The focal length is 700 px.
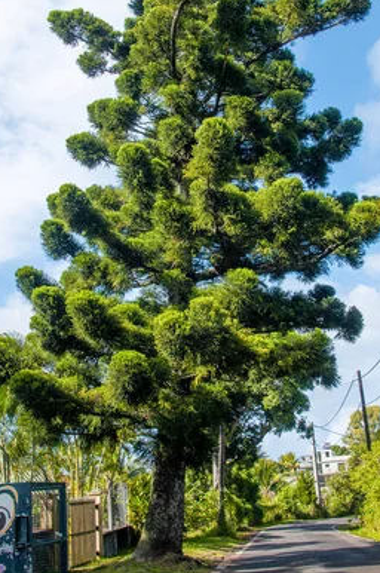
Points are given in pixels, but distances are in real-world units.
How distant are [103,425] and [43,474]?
7661 mm

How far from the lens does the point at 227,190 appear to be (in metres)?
14.8

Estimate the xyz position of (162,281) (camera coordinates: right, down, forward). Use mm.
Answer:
(-620, -126, 15840)

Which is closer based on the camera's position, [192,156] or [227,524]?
[192,156]

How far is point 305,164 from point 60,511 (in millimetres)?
13501

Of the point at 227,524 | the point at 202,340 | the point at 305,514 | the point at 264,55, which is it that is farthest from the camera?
the point at 305,514

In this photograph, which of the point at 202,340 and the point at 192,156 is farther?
the point at 192,156

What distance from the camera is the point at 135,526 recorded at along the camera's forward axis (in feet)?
67.6

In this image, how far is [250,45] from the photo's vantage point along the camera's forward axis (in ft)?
62.3

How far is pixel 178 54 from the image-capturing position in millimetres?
17625

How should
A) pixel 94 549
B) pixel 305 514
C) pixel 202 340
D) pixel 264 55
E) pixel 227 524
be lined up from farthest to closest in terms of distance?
pixel 305 514
pixel 227 524
pixel 264 55
pixel 94 549
pixel 202 340

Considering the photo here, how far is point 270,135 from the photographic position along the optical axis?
17.4 m

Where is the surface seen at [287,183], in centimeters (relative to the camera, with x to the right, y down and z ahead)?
(203, -215, 1433)

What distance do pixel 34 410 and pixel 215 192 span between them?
577 cm

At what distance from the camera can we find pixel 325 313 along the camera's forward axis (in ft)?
58.7

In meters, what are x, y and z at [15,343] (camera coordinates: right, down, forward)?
(-3.57, 1.16, 14.52)

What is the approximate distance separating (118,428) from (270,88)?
10269 millimetres

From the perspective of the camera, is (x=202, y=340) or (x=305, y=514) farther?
(x=305, y=514)

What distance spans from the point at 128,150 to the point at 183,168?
2207 mm

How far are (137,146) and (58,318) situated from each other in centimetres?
420

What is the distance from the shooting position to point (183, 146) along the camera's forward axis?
1638 cm

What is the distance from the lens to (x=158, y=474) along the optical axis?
15457mm

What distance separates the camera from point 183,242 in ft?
50.8
